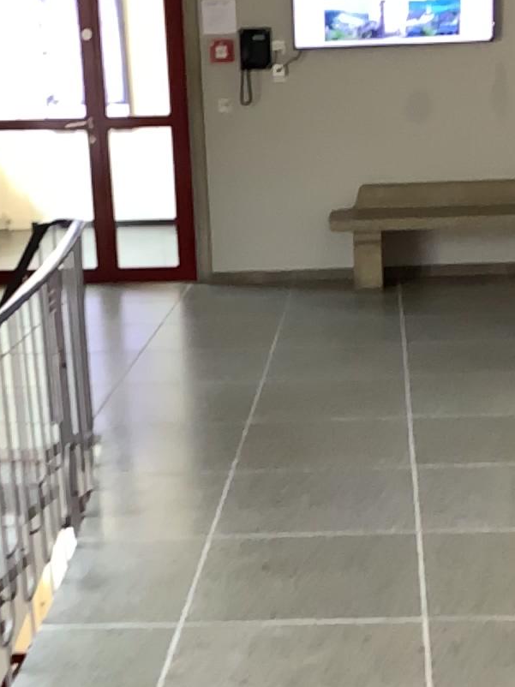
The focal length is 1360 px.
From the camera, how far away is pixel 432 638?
362 cm

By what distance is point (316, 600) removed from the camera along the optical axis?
3916 millimetres

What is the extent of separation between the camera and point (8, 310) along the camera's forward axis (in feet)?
13.0

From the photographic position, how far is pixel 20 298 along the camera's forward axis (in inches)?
161

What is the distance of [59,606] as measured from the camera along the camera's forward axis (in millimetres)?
3948

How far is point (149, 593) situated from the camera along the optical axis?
401cm

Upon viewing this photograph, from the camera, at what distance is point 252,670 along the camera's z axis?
350 cm
